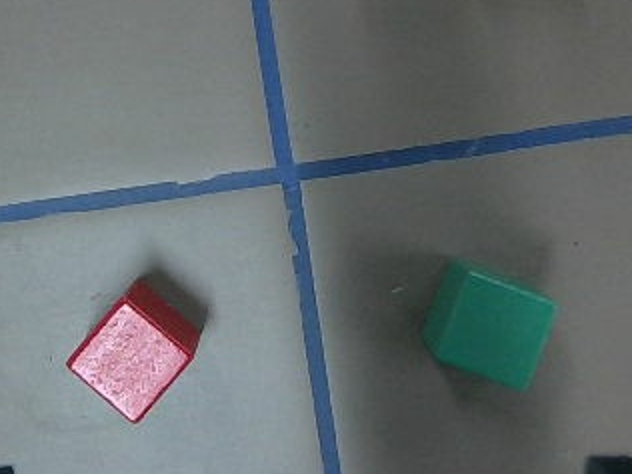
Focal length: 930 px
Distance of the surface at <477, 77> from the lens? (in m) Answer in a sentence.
The z-distance from the camera to the surface at <477, 77> is 0.523 m.
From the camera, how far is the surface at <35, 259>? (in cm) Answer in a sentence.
Looking through the camera, the surface at <35, 259> is about 52.6 cm away.
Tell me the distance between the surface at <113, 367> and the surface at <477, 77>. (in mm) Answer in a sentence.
The estimated distance from the surface at <477, 77> to the surface at <113, 367> is 254 mm.
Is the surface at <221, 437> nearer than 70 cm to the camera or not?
Yep
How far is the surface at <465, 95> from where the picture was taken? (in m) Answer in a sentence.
The surface at <465, 95> lies at roughly 0.524 m from the camera.
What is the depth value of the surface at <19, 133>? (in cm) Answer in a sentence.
In camera coordinates, the surface at <19, 133> has a depth of 51.5 cm.
